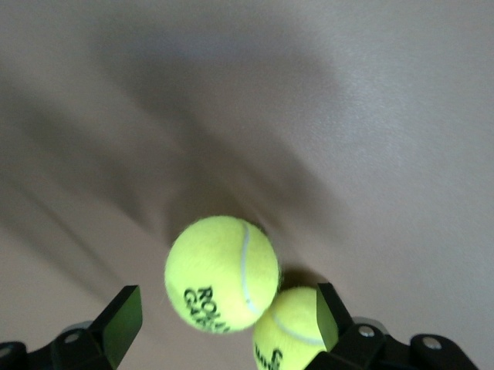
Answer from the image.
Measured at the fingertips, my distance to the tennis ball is 2.4 cm.
